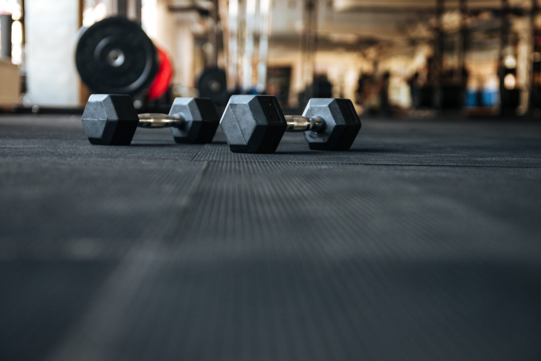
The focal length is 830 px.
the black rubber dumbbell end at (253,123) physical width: 0.1 metres
